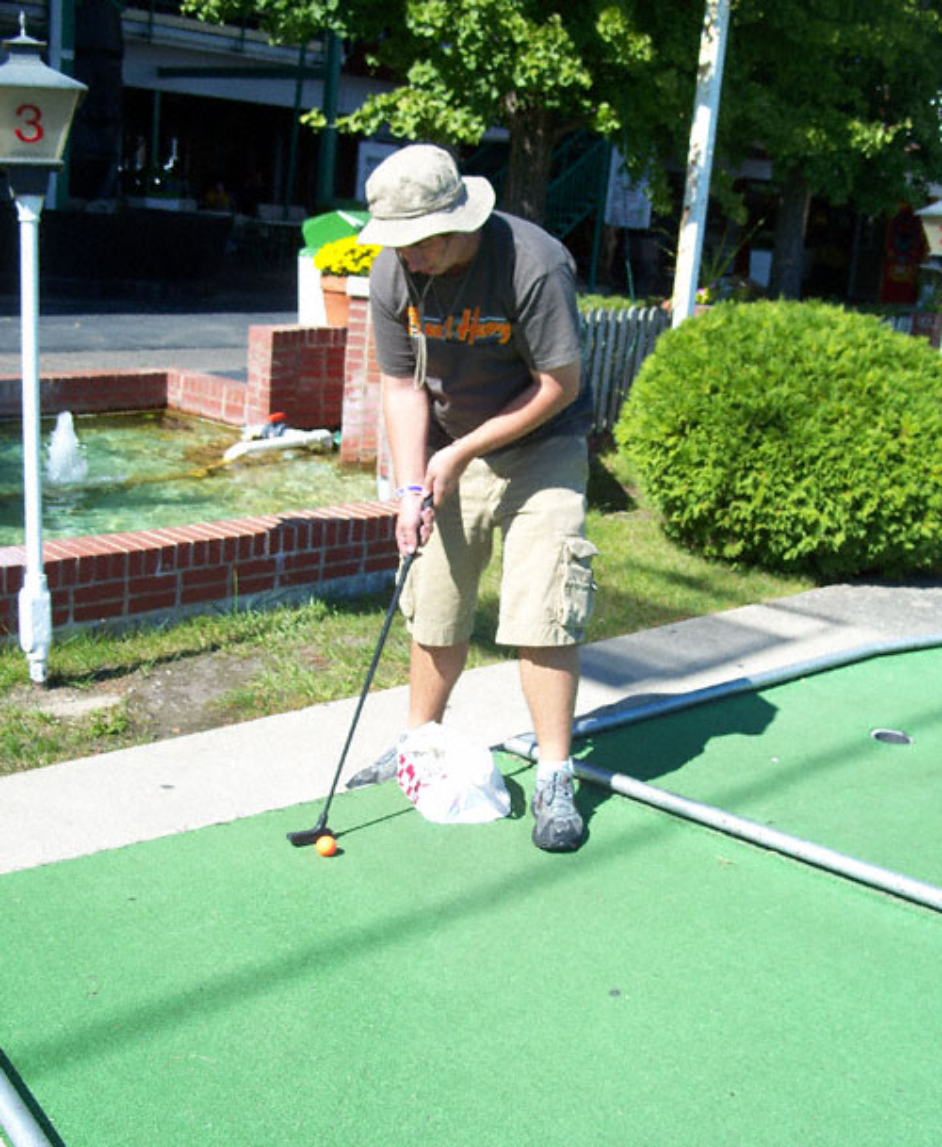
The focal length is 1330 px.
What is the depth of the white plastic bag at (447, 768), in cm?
348.6
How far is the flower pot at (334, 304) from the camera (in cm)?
902.3
